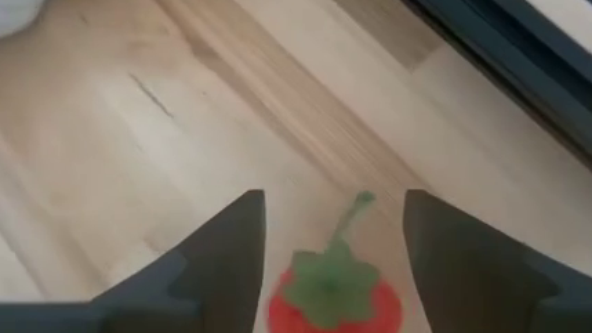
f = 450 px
Give the two-axis move, ignoring depth, that centers the gripper on the green stem at x=336, y=306.
Left: 0.1 centimeters, then down: 3.2 centimeters.
I want to know how far the green stem at x=336, y=306 is from the camera.
12.0 centimeters.
